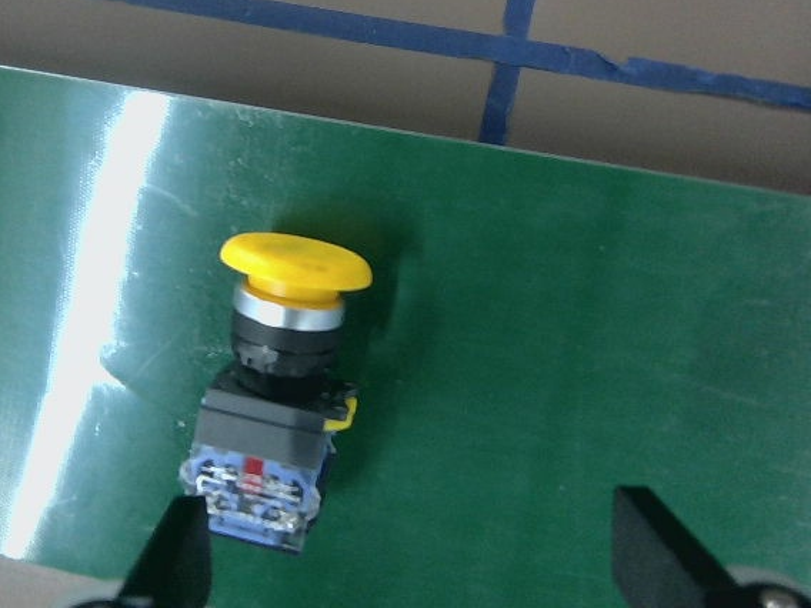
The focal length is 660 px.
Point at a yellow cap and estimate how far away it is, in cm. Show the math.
Location: (299, 271)
Opposite edges: (220, 254), (366, 286)
Size in the image = sqrt((366 - 220)^2 + (286 - 254)^2) = 149 px
Actual size: about 3.9 cm
Distance = focal length * actual size / size in the image = 660 * 3.9 / 149 = 17.3 cm
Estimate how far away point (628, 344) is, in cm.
18.4
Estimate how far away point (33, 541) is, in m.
0.206
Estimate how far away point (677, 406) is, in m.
0.184
